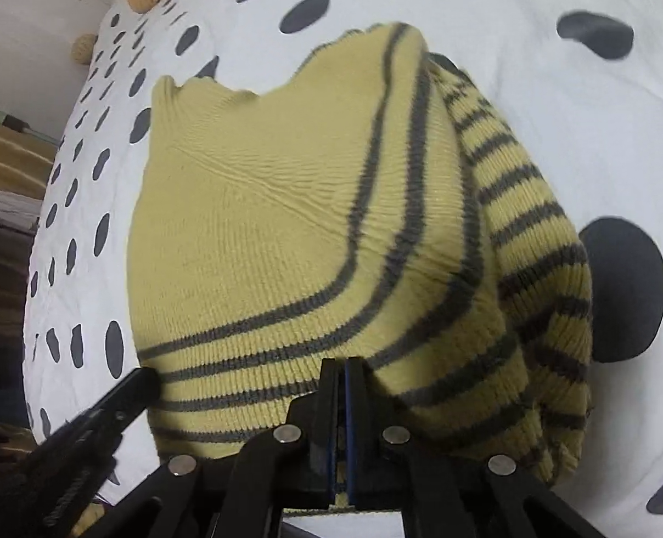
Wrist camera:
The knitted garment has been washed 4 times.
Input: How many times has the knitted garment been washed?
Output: The knitted garment has been washed 4 times.
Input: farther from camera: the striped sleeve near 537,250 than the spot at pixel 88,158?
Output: No.
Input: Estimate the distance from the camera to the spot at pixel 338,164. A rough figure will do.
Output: Approx. 13 centimeters.
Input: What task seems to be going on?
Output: Folding or handling a sweater.
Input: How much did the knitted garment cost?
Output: The photo can't show what the knitted garment cost.
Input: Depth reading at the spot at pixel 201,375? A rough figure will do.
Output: Approx. 14 centimeters.
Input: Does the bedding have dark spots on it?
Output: Yes, it does.
